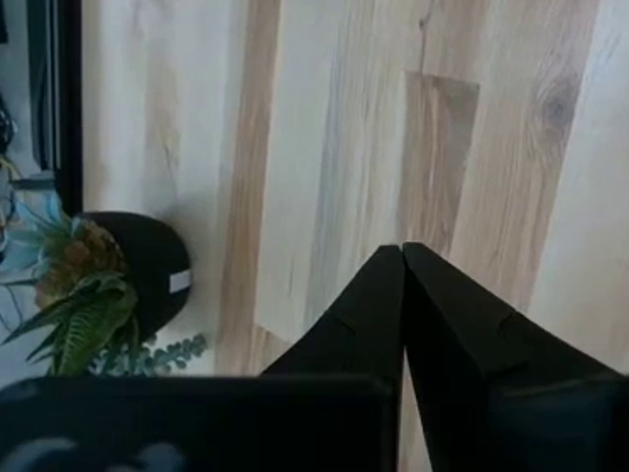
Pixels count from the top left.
the small potted plant lateral side:
Left
gripper advance to level with the small potted plant:
209mm
